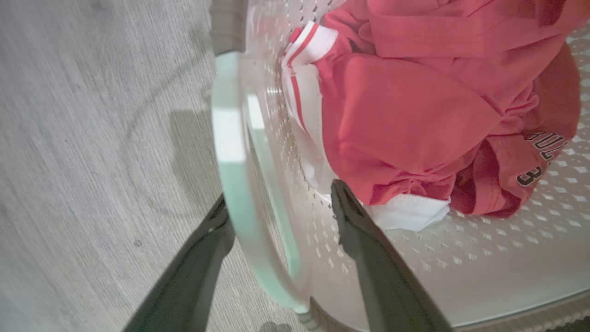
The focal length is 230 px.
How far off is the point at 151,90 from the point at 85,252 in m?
0.236

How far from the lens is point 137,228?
10.83 inches

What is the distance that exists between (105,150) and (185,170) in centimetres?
8.7

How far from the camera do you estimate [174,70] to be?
218 mm

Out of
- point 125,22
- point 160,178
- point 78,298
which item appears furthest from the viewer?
point 78,298

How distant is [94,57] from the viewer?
0.681 ft

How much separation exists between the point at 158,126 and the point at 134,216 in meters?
0.119

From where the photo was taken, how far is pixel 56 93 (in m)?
0.216

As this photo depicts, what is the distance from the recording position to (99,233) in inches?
10.80

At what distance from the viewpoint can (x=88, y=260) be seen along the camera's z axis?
0.287 metres

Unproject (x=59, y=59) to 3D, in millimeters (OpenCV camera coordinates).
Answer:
(-230, -114, 205)

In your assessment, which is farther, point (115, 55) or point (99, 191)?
point (99, 191)

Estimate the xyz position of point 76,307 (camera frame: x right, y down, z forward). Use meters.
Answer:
(-0.325, 0.198, 0.314)

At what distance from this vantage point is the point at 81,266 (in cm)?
29.0

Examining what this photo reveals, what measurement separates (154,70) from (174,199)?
0.463 ft

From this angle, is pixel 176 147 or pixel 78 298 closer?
pixel 176 147

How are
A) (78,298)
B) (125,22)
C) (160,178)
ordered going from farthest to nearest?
(78,298) → (160,178) → (125,22)

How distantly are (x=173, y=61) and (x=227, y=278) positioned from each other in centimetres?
27.4

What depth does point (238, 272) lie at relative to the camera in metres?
0.309

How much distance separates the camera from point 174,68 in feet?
0.711

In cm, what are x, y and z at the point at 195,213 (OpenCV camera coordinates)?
(-12.1, 4.7, 27.3)

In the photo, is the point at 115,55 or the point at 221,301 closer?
the point at 115,55

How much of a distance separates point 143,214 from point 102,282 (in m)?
0.136
